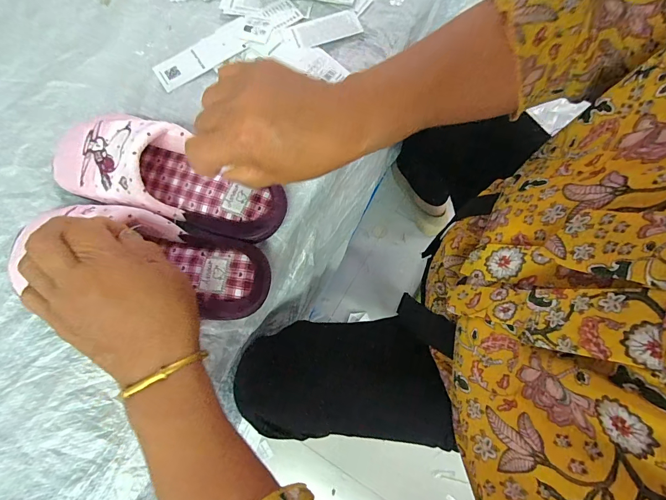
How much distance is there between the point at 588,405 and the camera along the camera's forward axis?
0.165 meters

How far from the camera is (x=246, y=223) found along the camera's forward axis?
1.097 feet

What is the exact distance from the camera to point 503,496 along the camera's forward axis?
0.594ft

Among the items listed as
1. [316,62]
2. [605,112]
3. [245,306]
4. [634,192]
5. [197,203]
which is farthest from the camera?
[316,62]

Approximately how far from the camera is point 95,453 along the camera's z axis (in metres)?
0.304

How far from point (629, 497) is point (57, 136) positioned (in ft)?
1.790

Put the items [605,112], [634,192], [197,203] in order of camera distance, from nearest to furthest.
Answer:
[634,192], [605,112], [197,203]

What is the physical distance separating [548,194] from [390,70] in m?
0.143

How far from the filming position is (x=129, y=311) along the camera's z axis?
0.229m

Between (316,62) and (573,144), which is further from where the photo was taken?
(316,62)

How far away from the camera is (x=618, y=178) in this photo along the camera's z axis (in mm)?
194

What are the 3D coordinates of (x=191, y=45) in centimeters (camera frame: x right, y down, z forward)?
(-17.3, -24.9, 42.5)

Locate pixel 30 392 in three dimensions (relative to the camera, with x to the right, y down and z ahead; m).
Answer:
(-0.275, 0.130, 0.318)

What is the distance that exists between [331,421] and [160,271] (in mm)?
274

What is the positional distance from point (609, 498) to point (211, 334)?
0.983 feet

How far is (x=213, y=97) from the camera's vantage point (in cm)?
25.5

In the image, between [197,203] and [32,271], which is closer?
[32,271]

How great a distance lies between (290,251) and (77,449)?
25.9cm

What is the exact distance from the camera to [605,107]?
0.221m

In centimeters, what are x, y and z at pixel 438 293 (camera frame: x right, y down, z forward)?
(10.8, 4.5, 35.9)

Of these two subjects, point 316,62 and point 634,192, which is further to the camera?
point 316,62

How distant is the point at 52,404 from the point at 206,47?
411 millimetres

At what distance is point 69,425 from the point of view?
12.20 inches
